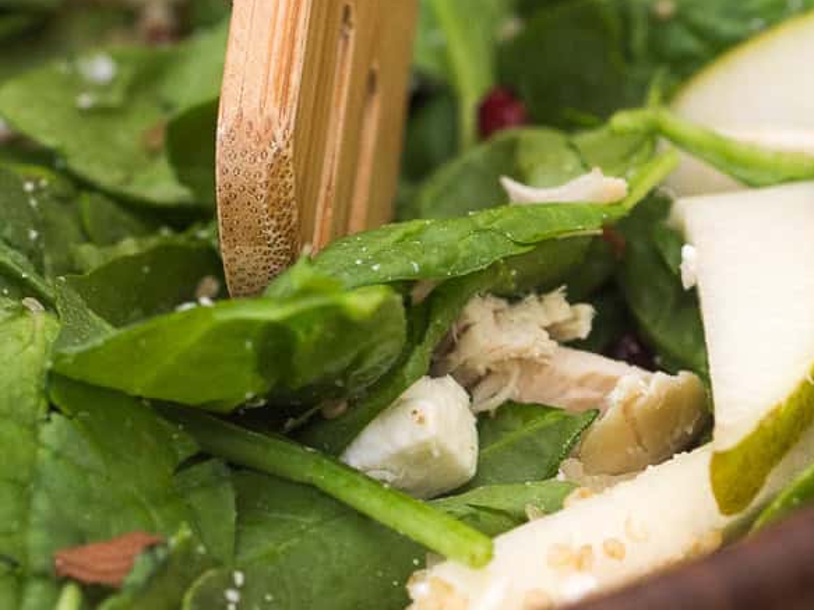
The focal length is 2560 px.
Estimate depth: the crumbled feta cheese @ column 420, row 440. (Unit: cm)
Approx. 29.7 cm
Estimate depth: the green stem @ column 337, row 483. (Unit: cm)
Approx. 29.5 cm
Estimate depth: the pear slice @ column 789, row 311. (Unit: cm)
Approx. 30.8 cm
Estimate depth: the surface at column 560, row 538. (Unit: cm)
Approx. 28.6 cm
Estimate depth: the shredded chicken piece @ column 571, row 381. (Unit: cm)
Approx. 31.7 cm
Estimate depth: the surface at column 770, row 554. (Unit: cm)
Approx. 24.2 cm
